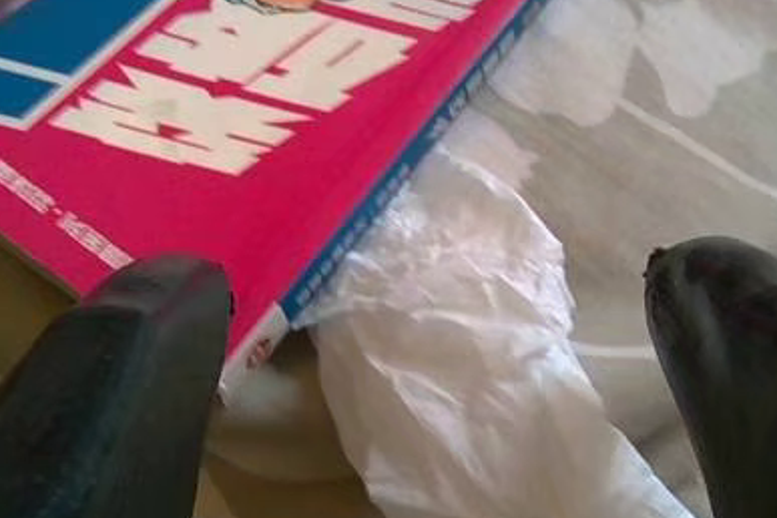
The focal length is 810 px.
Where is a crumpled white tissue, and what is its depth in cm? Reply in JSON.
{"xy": [478, 414], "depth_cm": 12.2}
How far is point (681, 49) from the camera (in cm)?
16.5
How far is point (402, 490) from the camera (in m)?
0.119
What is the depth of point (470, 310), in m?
0.132
